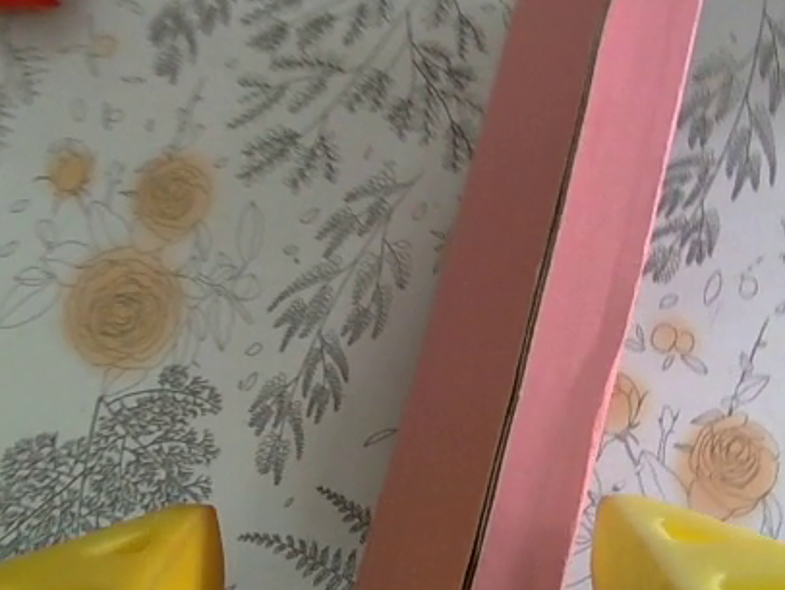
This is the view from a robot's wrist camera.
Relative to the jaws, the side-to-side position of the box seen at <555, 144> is 2.4 centimetres right.
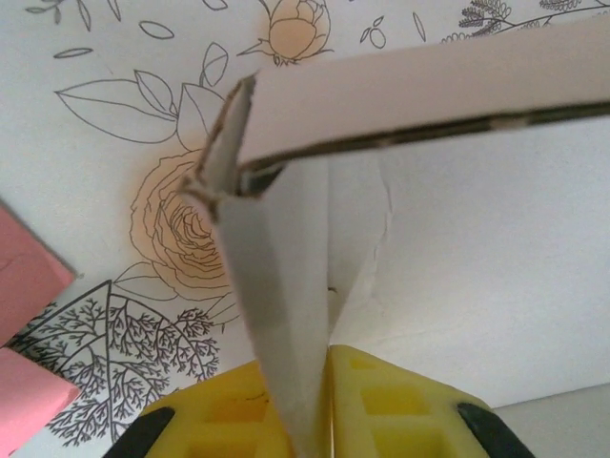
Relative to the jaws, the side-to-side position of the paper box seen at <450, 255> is 4.3 centimetres right.
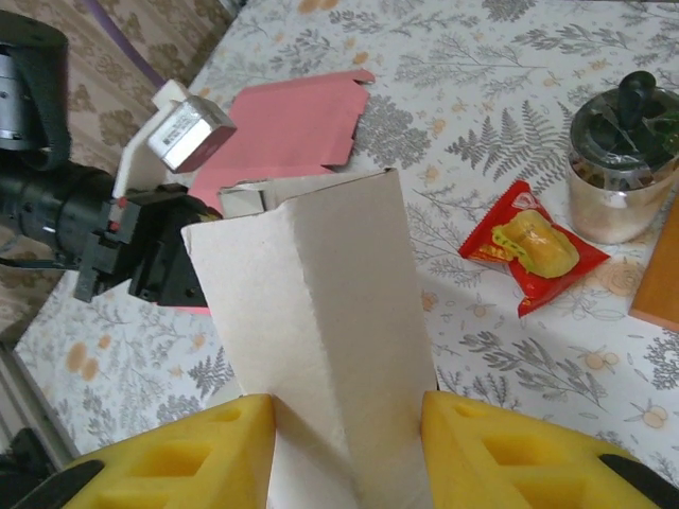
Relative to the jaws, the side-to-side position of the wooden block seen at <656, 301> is 21.8 centimetres right.
